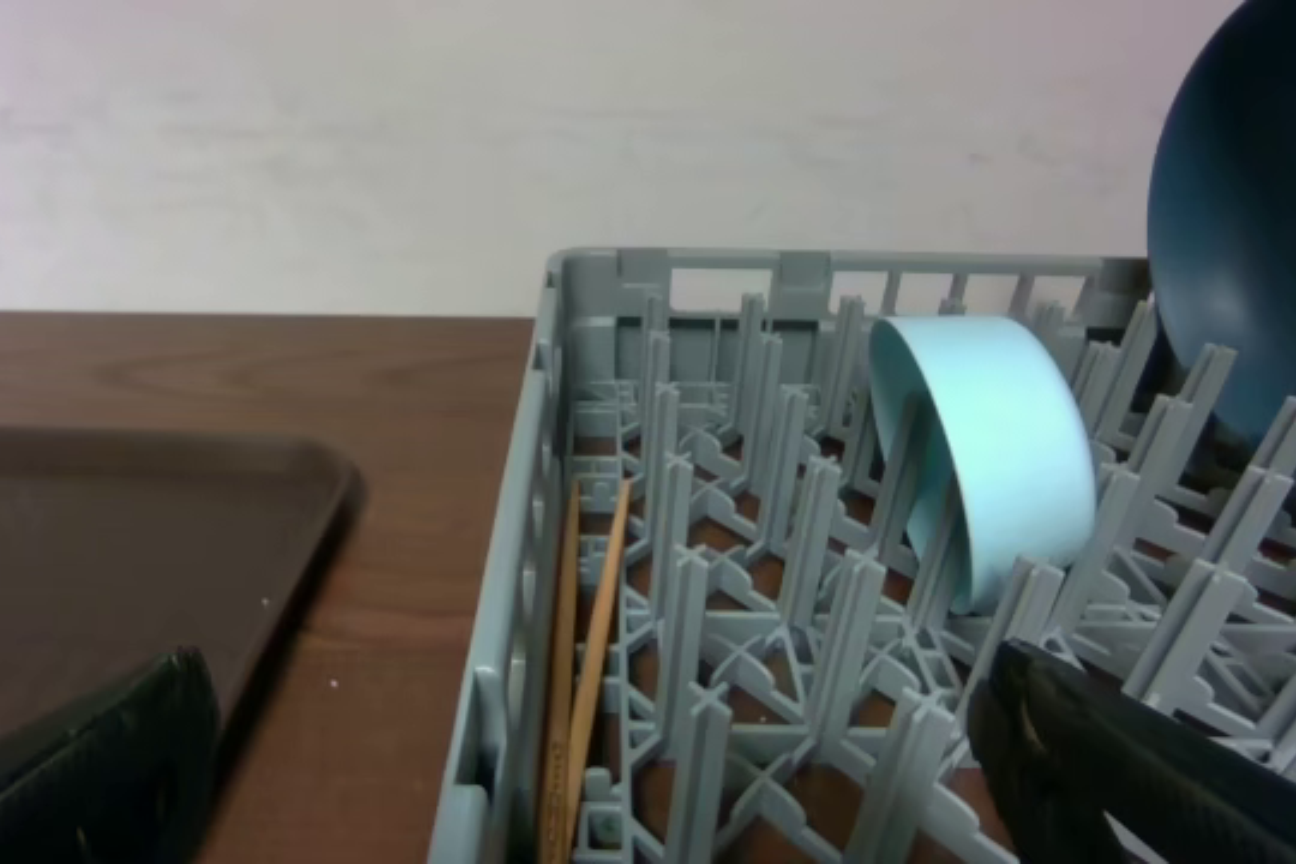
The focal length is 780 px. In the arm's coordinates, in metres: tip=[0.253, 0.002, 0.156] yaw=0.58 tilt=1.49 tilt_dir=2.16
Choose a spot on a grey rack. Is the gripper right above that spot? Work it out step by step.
Grey rack: at (519, 598)
Going straight down, the gripper lands: below the image
Gap right in the image: about -0.020 m
Gap up in the image: about 0.101 m
Image right, in the arm's axes = (cos(yaw), sin(yaw)) = (cos(0.58), sin(0.58)) = (0.836, 0.548)
Image up, in the arm's axes = (-sin(yaw), cos(yaw)) = (-0.548, 0.836)
Move = gap right * image right + gap up * image up = -0.020 * (0.836, 0.548) + 0.101 * (-0.548, 0.836) = (-0.072, 0.073) m
Goal = tip + move = (0.253, 0.002) + (-0.072, 0.073) = (0.181, 0.075) m
Length of the move = sqrt((-0.072)^2 + 0.073^2) = 0.103 m
Lined up (within 0.02 m)? 0.103 >= 0.02, so no
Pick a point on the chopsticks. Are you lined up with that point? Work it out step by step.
Chopsticks: at (594, 649)
Going straight down, the gripper lands: below the image
Gap right in the image: about 0.000 m
Gap up in the image: about 0.147 m
Image right, in the arm's axes = (cos(yaw), sin(yaw)) = (cos(0.58), sin(0.58)) = (0.836, 0.548)
Image up, in the arm's axes = (-sin(yaw), cos(yaw)) = (-0.548, 0.836)
Move = gap right * image right + gap up * image up = 0.000 * (0.836, 0.548) + 0.147 * (-0.548, 0.836) = (-0.081, 0.123) m
Goal = tip + move = (0.253, 0.002) + (-0.081, 0.123) = (0.172, 0.125) m
Length of the move = sqrt((-0.081)^2 + 0.123^2) = 0.147 m
Lined up (within 0.02 m)? 0.147 >= 0.02, so no
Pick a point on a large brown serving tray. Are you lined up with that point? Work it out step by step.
Large brown serving tray: at (63, 553)
Going straight down, the gripper lands: below the image
Gap right in the image: about -0.250 m
Gap up in the image: about 0.221 m
Image right, in the arm's axes = (cos(yaw), sin(yaw)) = (cos(0.58), sin(0.58)) = (0.836, 0.548)
Image up, in the arm's axes = (-sin(yaw), cos(yaw)) = (-0.548, 0.836)
Move = gap right * image right + gap up * image up = -0.250 * (0.836, 0.548) + 0.221 * (-0.548, 0.836) = (-0.330, 0.048) m
Goal = tip + move = (0.253, 0.002) + (-0.330, 0.048) = (-0.077, 0.050) m
Length of the move = sqrt((-0.330)^2 + 0.048^2) = 0.333 m
Lined up (within 0.02 m)? 0.333 >= 0.02, so no
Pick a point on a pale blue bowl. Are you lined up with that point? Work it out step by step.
Pale blue bowl: at (985, 457)
Going straight down, the gripper lands: below the image
Gap right in the image: about 0.129 m
Gap up in the image: about 0.153 m
Image right, in the arm's axes = (cos(yaw), sin(yaw)) = (cos(0.58), sin(0.58)) = (0.836, 0.548)
Image up, in the arm's axes = (-sin(yaw), cos(yaw)) = (-0.548, 0.836)
Move = gap right * image right + gap up * image up = 0.129 * (0.836, 0.548) + 0.153 * (-0.548, 0.836) = (0.024, 0.199) m
Goal = tip + move = (0.253, 0.002) + (0.024, 0.199) = (0.277, 0.201) m
Length of the move = sqrt(0.024^2 + 0.199^2) = 0.200 m
Lined up (within 0.02 m)? 0.200 >= 0.02, so no
